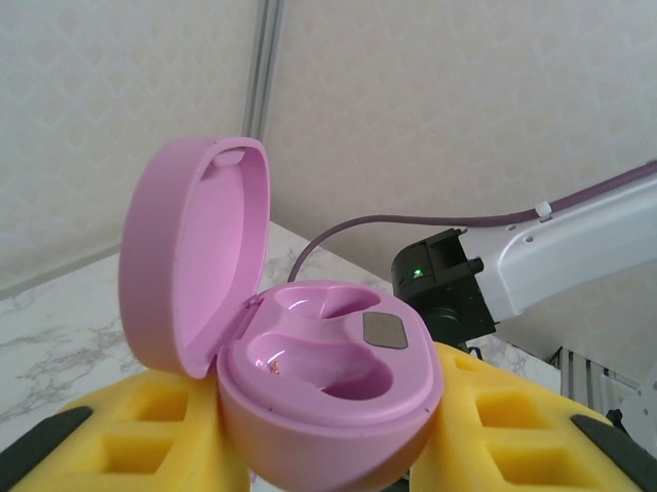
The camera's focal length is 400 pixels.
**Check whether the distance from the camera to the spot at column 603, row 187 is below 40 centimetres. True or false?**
true

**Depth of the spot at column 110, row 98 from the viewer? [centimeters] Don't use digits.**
fifty-six centimetres

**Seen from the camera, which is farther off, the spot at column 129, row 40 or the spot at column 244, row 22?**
the spot at column 244, row 22

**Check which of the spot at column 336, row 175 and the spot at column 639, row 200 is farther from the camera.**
the spot at column 336, row 175

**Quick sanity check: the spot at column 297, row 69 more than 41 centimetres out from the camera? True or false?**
true

